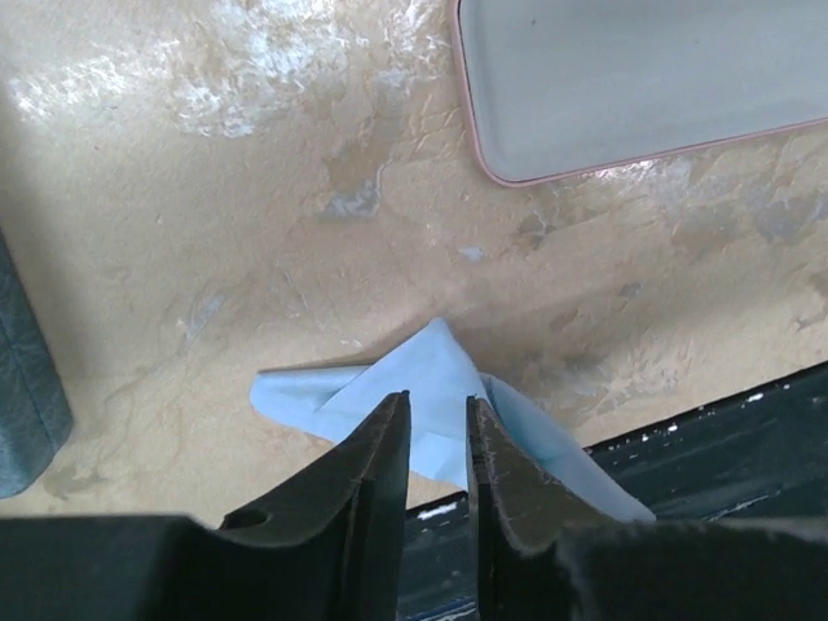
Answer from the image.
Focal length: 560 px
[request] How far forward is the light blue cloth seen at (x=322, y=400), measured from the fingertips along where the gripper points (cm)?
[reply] The forward distance from the fingertips along the gripper's axis to the light blue cloth seen at (x=322, y=400) is 4.2 centimetres.
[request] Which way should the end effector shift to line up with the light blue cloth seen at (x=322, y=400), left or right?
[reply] Compared with the jaws, the light blue cloth seen at (x=322, y=400) is off to the left.
